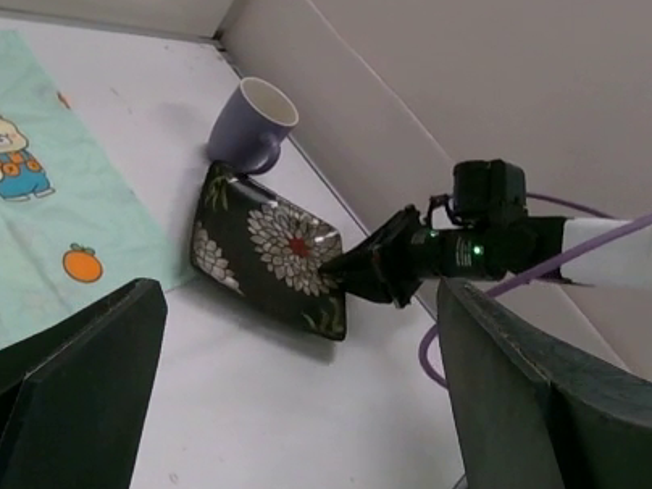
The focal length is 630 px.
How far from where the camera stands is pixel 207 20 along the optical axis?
3.273 feet

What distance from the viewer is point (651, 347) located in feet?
2.52

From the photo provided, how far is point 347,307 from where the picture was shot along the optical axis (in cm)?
75.2

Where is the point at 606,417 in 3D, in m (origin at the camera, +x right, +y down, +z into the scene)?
(0.029, 0.018, 0.066)

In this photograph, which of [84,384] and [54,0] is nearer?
[84,384]

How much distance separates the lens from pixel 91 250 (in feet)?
1.84

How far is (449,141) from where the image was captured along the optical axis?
2.817 feet

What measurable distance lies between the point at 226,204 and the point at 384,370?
256 mm

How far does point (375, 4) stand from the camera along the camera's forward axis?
0.89m

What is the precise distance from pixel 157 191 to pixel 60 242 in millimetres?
146

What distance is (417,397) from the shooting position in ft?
2.36

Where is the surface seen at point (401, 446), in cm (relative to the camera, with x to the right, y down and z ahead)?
(7.6, 20.4, 64.9)

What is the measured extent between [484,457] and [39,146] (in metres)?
0.59

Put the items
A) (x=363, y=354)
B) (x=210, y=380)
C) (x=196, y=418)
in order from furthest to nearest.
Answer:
(x=363, y=354) > (x=210, y=380) > (x=196, y=418)

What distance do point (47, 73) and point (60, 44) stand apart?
0.07 meters

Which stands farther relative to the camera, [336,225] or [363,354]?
[336,225]

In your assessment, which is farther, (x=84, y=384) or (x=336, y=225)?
(x=336, y=225)

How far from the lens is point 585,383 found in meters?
0.08

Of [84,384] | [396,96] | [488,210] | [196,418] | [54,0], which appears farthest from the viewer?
[396,96]

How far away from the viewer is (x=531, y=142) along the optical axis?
794 millimetres

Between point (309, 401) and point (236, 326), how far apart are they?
0.327ft

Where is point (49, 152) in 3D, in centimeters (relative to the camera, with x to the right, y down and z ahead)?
(-26.9, -8.9, 60.6)

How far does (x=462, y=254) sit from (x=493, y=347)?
0.53 meters
